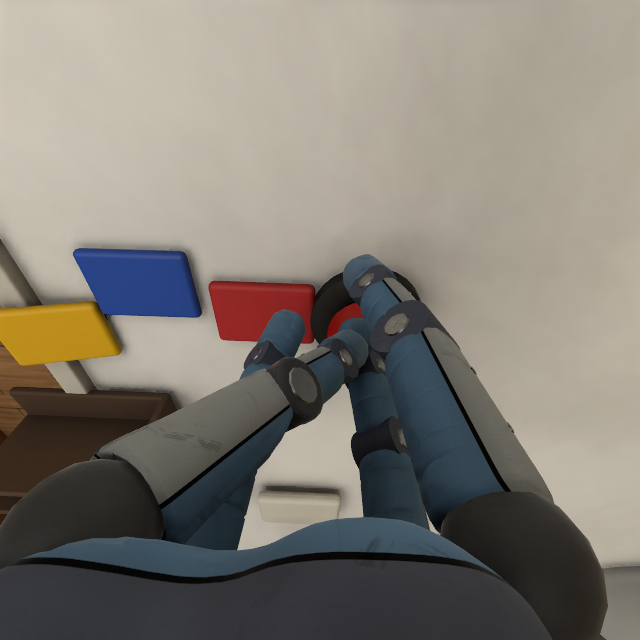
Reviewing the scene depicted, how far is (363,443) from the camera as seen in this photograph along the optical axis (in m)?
0.116

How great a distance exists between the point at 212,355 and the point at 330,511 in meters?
0.261

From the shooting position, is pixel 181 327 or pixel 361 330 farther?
pixel 181 327

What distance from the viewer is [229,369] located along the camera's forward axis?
26.3 cm

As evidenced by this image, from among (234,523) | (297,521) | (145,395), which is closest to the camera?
(234,523)

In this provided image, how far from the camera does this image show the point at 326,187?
0.170 m

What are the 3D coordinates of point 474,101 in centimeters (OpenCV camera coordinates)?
(7.0, -9.9, 14.5)

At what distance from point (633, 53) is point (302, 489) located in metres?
0.445

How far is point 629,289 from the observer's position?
203mm

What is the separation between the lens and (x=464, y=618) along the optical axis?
0.078 feet

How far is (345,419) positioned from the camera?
11.86 inches

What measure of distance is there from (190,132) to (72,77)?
0.175ft

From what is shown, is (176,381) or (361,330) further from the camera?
(176,381)

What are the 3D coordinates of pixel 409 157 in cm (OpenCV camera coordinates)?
(4.5, -8.2, 16.0)

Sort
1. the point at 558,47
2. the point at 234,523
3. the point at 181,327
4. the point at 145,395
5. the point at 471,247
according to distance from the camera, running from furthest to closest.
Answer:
the point at 145,395 > the point at 181,327 > the point at 471,247 > the point at 558,47 > the point at 234,523

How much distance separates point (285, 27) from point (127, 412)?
0.301 meters

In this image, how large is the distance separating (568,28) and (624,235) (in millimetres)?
114

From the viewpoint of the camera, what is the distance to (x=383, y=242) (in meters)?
0.189

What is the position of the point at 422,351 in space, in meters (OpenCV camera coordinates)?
(0.023, 0.007, 0.070)

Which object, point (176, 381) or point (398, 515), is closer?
point (398, 515)

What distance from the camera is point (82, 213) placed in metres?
0.184

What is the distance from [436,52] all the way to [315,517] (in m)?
0.450

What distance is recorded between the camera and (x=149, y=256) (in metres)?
0.191
